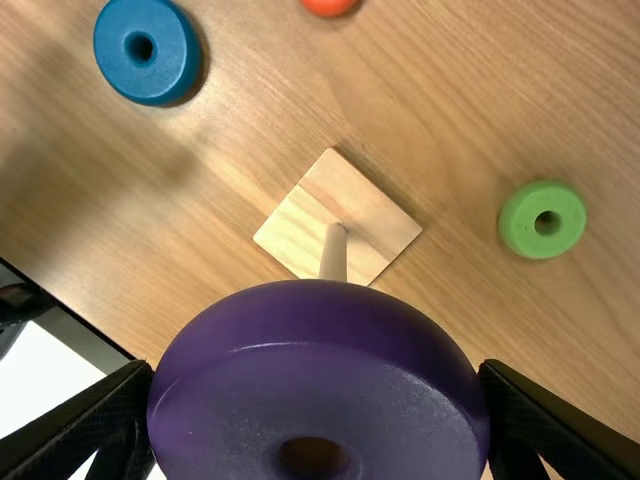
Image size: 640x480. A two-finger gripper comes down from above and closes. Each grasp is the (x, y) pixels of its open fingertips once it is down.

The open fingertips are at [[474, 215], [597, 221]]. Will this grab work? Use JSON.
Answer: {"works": true}

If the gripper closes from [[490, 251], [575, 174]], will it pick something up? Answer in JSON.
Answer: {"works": true}

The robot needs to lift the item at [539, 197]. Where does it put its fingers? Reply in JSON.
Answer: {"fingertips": [[504, 262], [567, 169]]}

